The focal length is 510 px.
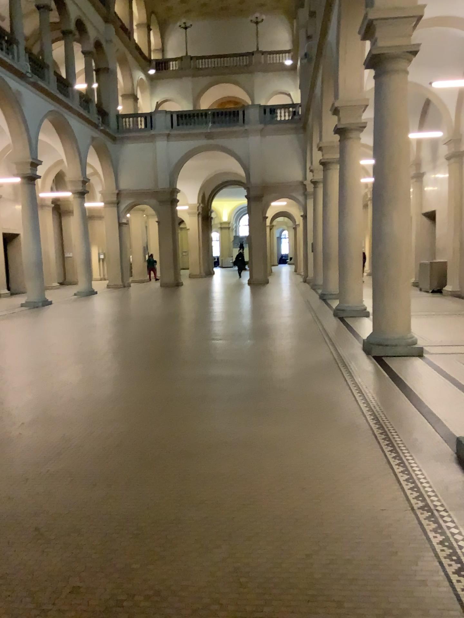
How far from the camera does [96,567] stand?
2.53 meters

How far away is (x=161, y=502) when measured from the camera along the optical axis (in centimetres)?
319

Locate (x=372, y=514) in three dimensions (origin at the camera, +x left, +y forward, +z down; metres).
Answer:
(-0.82, 2.96, 1.23)

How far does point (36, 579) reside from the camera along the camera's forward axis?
8.03 feet

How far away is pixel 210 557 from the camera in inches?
102

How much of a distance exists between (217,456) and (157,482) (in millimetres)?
573

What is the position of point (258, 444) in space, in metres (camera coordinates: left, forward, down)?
(-0.22, 4.08, 1.13)

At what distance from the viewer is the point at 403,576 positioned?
2404mm

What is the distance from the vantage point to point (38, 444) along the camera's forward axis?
4148 mm

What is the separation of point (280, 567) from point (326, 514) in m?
0.58

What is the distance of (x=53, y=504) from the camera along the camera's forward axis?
10.5 feet

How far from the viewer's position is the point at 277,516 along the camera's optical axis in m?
2.98

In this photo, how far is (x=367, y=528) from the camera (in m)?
2.81

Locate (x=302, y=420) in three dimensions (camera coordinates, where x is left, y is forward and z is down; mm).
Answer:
(-633, 4562, 1051)
